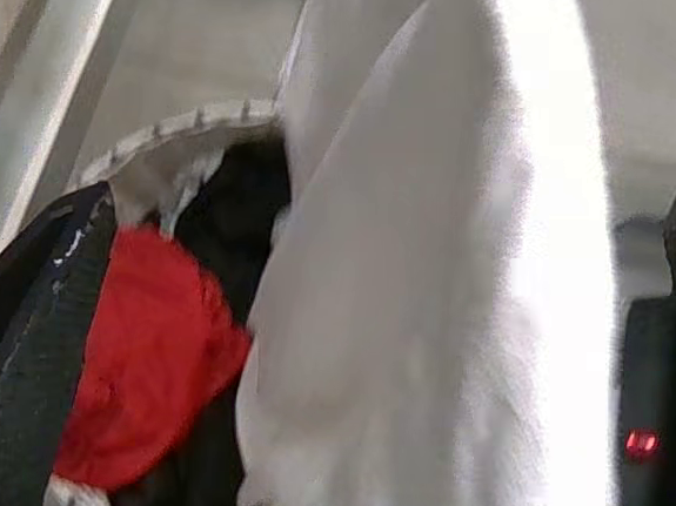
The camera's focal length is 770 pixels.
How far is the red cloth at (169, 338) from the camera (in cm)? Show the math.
True span ~ 17.7 cm
Opposite edges: (130, 484), (191, 257)
Span in pixels = sqrt((191 - 130)**2 + (484 - 257)**2) = 235 px
Depth = focal length * true span / span in pixels = 770 * 17.7 / 235 = 58.0 cm
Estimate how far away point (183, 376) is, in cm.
56.6
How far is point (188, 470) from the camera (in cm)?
57.6
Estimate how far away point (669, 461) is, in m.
0.655
